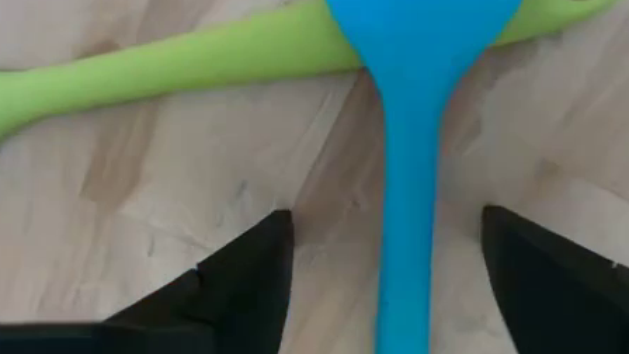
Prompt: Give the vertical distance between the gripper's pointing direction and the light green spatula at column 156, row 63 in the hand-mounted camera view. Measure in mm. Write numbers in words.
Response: Up by forty millimetres

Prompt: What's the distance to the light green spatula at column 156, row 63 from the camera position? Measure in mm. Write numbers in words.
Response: Eighty-nine millimetres

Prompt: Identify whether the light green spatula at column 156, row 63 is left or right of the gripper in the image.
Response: Left

